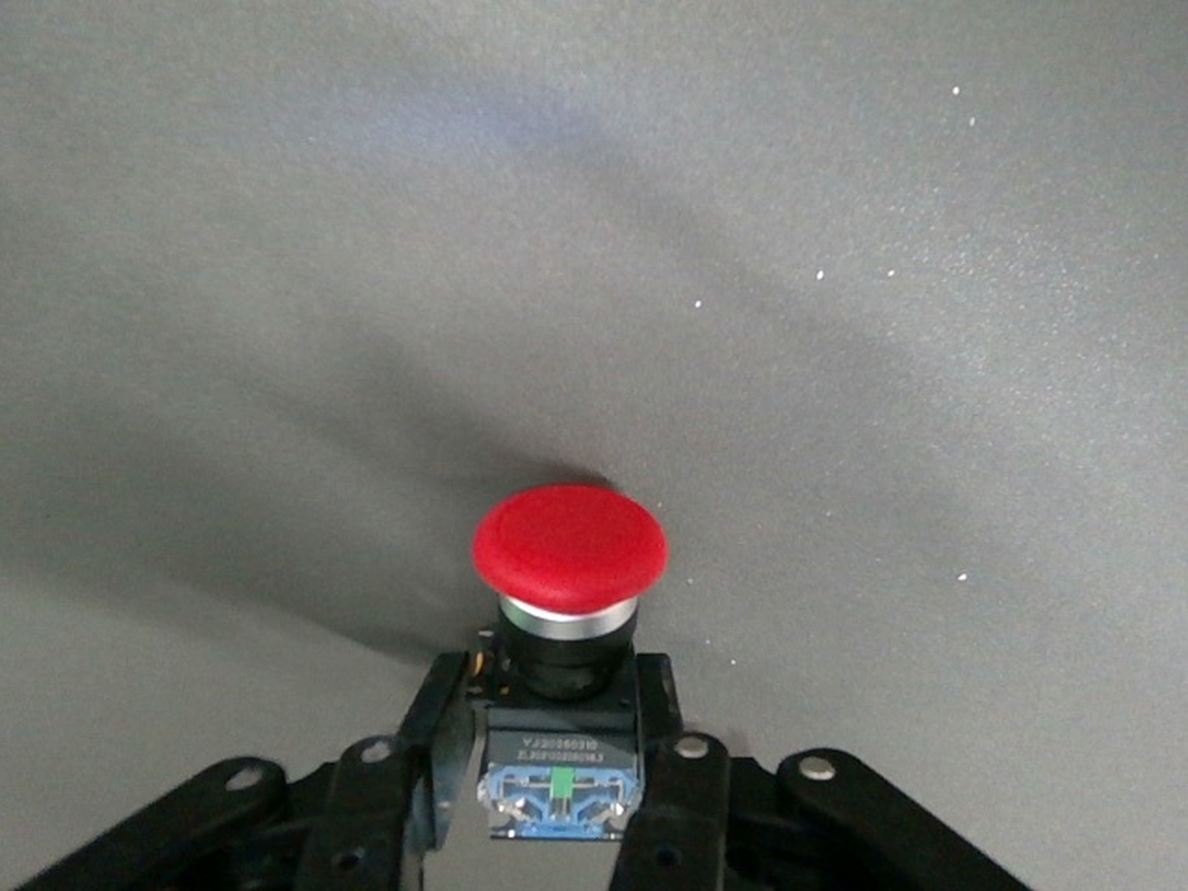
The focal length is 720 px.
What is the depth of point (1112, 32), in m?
0.13
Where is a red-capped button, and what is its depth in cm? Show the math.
Pixel: (563, 548)
Opposite edges: (474, 549), (667, 549)
Size in the image = 667 - 474 = 193 px
Real size ≈ 3.8 cm
Distance from the camera = focal length · real size / size in the image = 720 · 3.8 / 193 = 14.2 cm
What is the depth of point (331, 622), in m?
0.17
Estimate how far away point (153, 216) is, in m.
0.14
